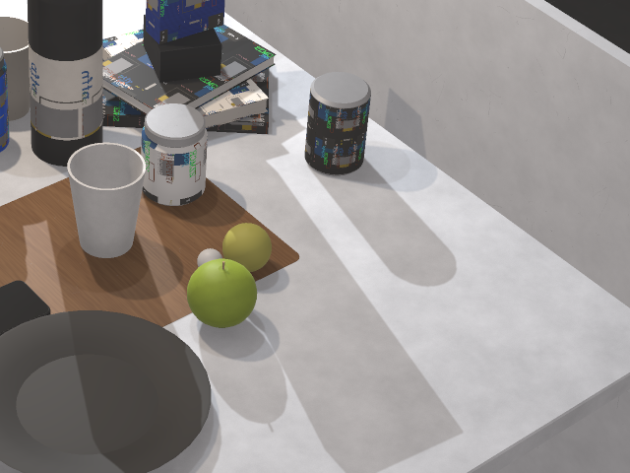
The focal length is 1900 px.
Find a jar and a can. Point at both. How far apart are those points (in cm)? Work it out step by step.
Jar: pixel (174, 154), depth ≈ 221.2 cm
Can: pixel (337, 123), depth ≈ 228.3 cm
Offset across the image ≈ 19.4 cm
Depth offset = 228.3 − 221.2 = 7.1 cm
Straight-line distance = √(offset across the image² + depth offset²) = √(19.4² + 7.1²) = 20.7 cm
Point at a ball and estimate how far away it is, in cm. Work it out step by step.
Pixel: (247, 245)
Edges: (227, 234), (269, 256)
Span in pixels = √((269 − 227)² + (256 − 234)²) = 47 px
Real span ≈ 5.4 cm
Depth = focal length × real span ÷ span in pixels = 1900 × 5.4 ÷ 47 = 218.3 cm
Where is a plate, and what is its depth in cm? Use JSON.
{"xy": [97, 394], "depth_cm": 201.0}
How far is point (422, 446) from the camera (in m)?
1.99
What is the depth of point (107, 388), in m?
2.02
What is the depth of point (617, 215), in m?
2.31
